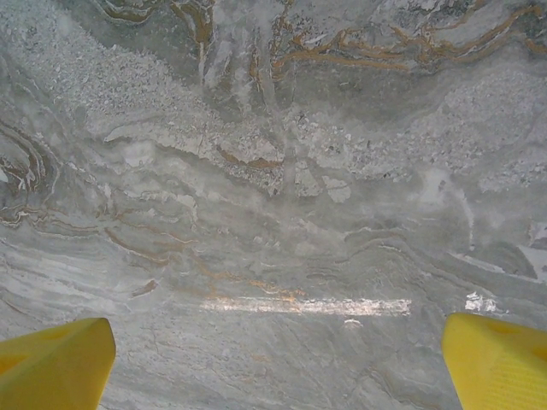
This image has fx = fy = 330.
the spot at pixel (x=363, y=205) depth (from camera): 17.4 cm
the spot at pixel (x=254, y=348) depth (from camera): 21.1 cm
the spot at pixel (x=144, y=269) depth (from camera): 22.5 cm
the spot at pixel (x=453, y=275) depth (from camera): 16.7 cm
